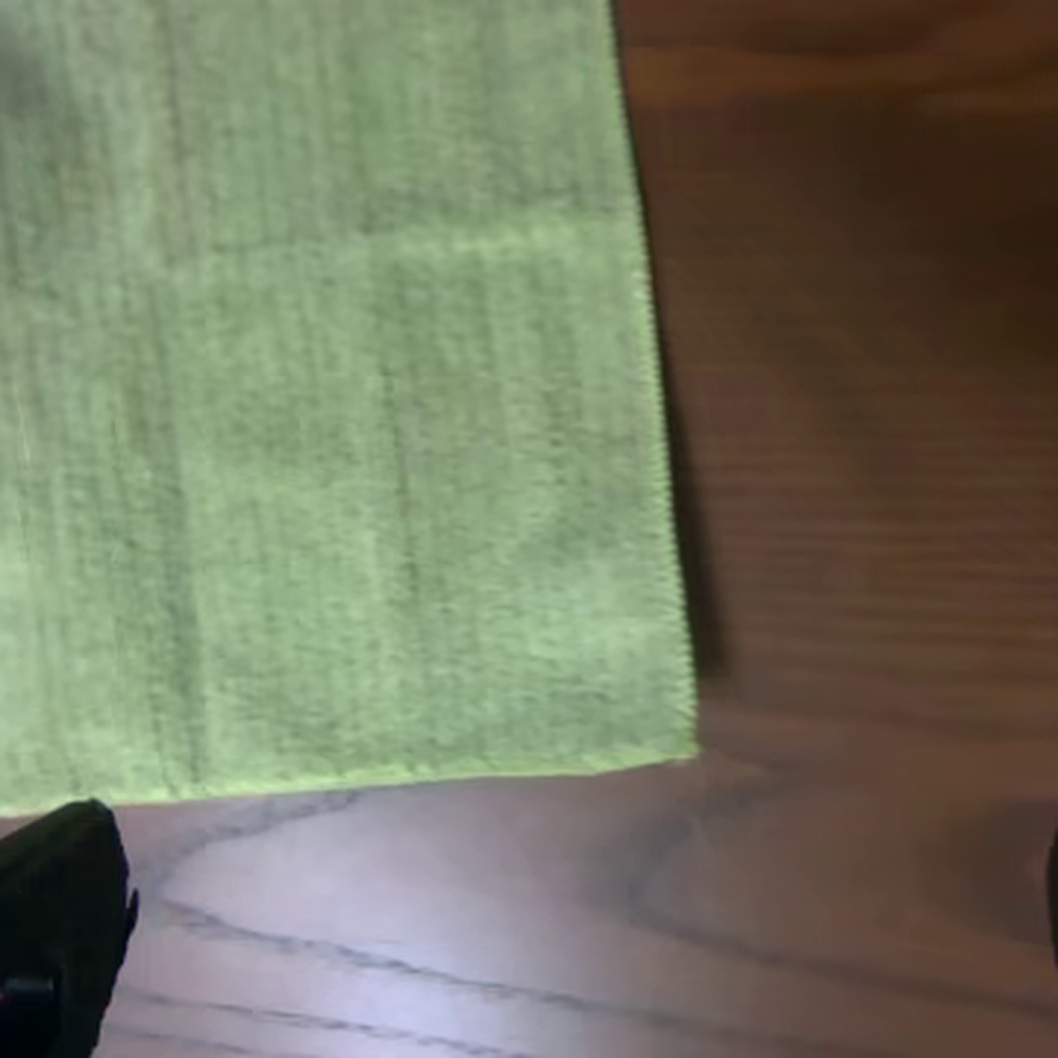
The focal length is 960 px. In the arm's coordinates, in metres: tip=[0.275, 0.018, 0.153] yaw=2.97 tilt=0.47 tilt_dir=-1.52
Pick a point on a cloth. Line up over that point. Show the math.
Cloth: pixel (154, 368)
Spot straight below the gripper: (637, 680)
Offset right in the picture ≈ -0.140 m
Offset up in the picture ≈ 0.083 m
Picture right, in the arm's axes = (cos(yaw), sin(yaw)) = (cos(2.97), sin(2.97)) = (-0.985, 0.171)
Picture up, in the arm's axes = (-sin(yaw), cos(yaw)) = (-0.171, -0.985)
Move = offset right · picture right + offset up · picture up = -0.140 · (-0.985, 0.171) + 0.083 · (-0.171, -0.985) = (0.124, -0.106) m
New position = tip + move = (0.275, 0.018) + (0.124, -0.106) = (0.399, -0.088) m
Length of the move = √(0.124² + (-0.106)²) = 0.163 m
Lined up to begin with (within 0.02 m)? 0.163 ≥ 0.02, so no
